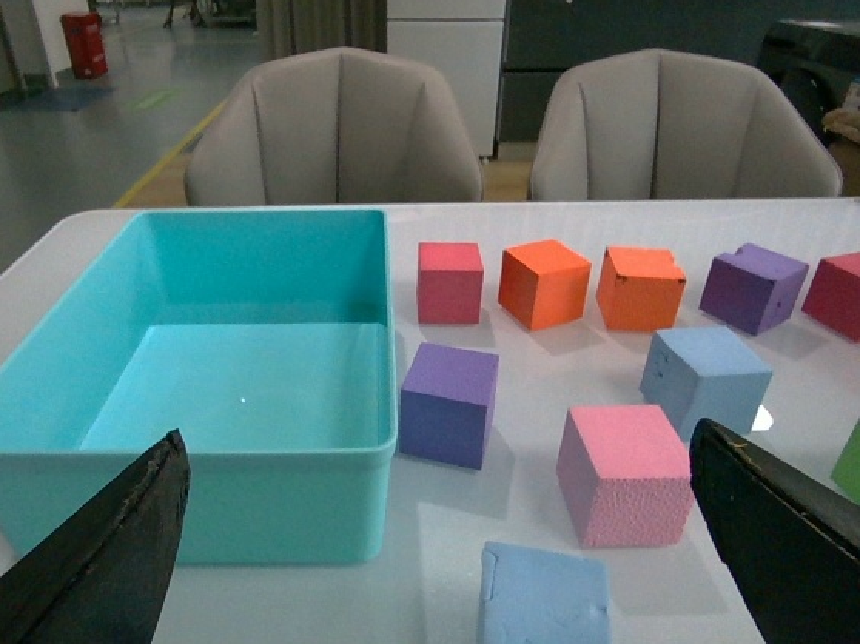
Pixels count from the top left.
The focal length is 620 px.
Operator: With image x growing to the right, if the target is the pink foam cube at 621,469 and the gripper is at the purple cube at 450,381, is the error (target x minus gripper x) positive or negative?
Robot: positive
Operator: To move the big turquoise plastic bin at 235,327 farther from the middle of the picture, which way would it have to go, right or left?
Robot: left
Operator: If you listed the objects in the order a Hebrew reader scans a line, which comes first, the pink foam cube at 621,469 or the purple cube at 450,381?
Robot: the pink foam cube
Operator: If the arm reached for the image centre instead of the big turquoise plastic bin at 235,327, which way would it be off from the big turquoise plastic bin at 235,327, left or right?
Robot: right
